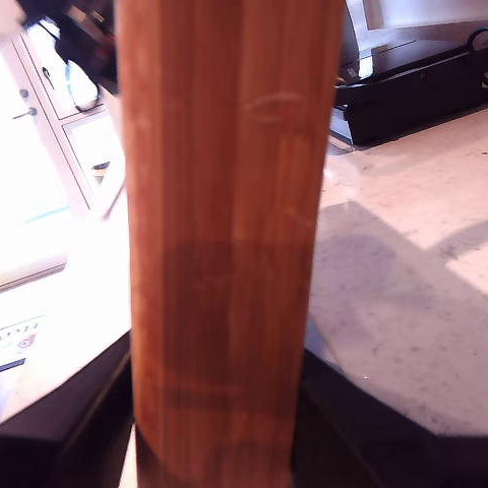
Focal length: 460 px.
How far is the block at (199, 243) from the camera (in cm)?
9.0
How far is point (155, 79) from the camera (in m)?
0.079
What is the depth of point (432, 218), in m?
0.405
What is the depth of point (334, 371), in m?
0.102
